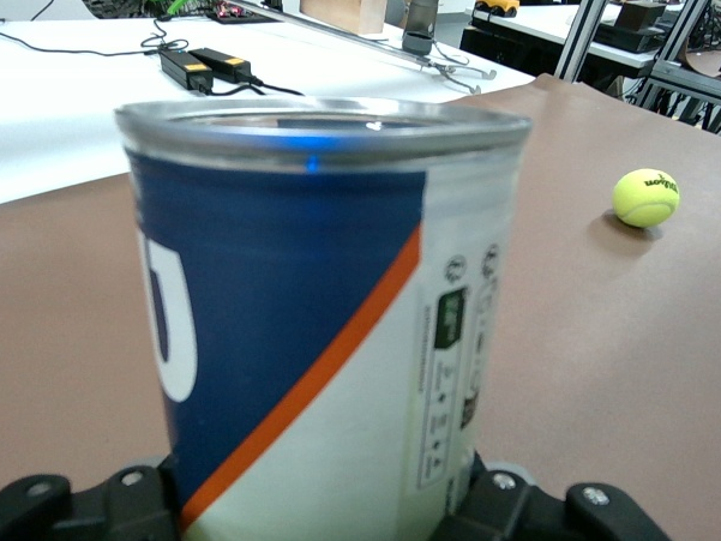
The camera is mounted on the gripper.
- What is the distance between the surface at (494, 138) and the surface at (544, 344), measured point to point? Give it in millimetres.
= 339
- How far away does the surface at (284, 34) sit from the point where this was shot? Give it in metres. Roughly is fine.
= 1.09
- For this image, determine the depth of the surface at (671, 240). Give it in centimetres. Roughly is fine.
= 54
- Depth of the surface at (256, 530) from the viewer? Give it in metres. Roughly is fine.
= 0.09
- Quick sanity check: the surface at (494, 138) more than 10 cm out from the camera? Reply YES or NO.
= NO
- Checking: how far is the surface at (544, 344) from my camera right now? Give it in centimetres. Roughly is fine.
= 38
